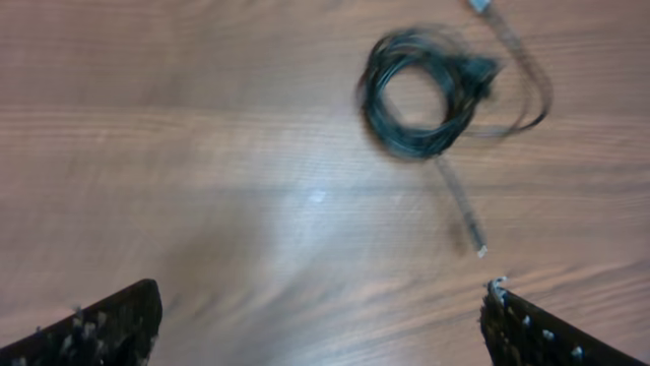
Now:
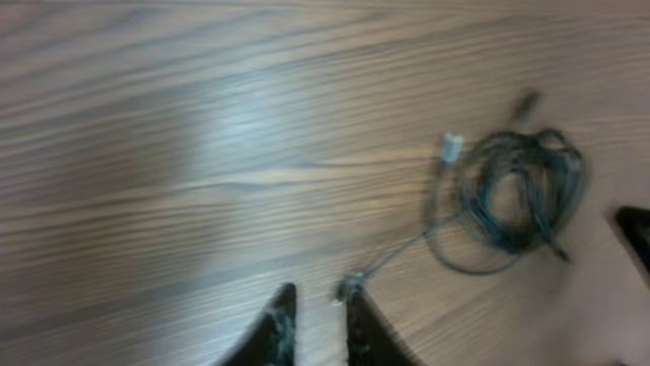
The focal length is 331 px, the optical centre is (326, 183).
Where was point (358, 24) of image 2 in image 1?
[477, 24]
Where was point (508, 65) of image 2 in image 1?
[610, 64]
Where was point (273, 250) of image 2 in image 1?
[408, 177]
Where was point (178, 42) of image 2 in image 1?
[356, 24]
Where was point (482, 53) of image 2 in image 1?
[584, 52]
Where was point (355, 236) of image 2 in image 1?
[476, 181]
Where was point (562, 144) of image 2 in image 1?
out of view
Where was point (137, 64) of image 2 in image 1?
[331, 34]
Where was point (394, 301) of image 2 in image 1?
[513, 253]
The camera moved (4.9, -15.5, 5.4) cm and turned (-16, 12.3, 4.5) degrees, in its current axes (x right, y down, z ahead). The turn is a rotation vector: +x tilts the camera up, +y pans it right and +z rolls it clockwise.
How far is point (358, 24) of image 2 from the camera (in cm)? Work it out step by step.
Same point in image 1: (477, 24)
Lens distortion: small
With the camera's turn undone = (477, 24) rotated by (16, -12.3, -4.5) degrees = (400, -103)
Shift in y = -103 - 24 = -127 px
Pixels from centre = -103 - 183 = -286 px
Depth = (focal length × move down - pixels from centre × move ahead) / shift = (331 × (-15.5) - (-286) × 5.4) / (-127) = (-5130.5 - (-1544.4)) / (-127) = -3586.1 / (-127) = 28.2 cm
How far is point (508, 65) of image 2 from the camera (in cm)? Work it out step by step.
Same point in image 1: (610, 64)
Lens distortion: small
With the camera's turn undone = (610, 64) rotated by (16, -12.3, -4.5) degrees = (522, -47)
Shift in y = -47 - 65 = -112 px
Pixels from centre = -47 - 183 = -230 px
Depth = (focal length × move down - pixels from centre × move ahead) / shift = (331 × (-15.5) - (-230) × 5.4) / (-112) = (-5130.5 - (-1242)) / (-112) = -3888.5 / (-112) = 34.7 cm
